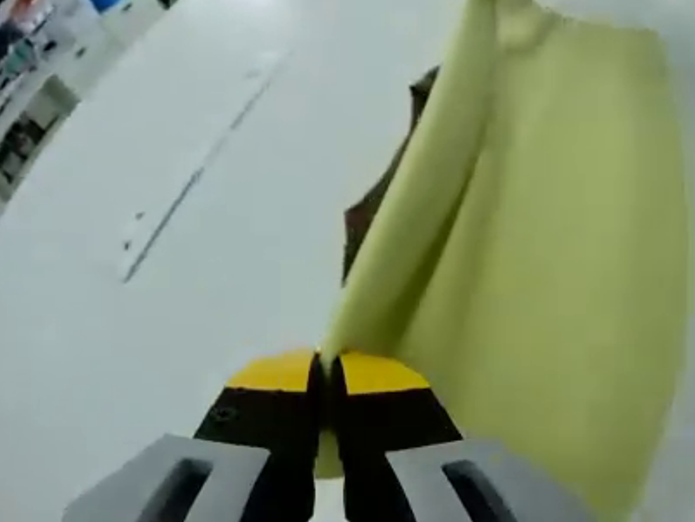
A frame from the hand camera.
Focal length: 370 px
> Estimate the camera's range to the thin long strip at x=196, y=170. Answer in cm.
Close to 31.7cm.
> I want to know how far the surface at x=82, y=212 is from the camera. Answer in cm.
Roughly 37.3cm.
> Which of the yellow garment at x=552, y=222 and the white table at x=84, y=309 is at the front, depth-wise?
Pretty sure it's the yellow garment.
